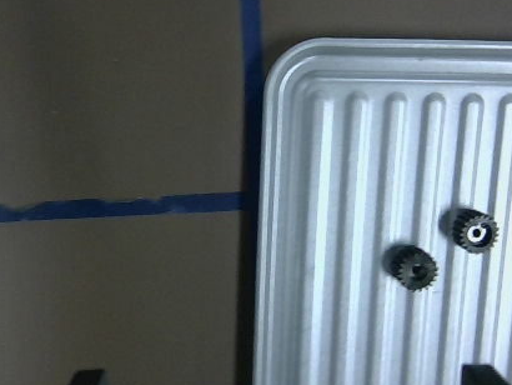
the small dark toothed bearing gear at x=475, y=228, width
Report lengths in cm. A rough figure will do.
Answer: Looks like 2 centimetres.
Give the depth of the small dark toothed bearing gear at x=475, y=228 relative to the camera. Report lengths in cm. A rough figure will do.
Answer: It's 30 centimetres away.
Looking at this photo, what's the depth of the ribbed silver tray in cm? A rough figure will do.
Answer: 30 centimetres, roughly.
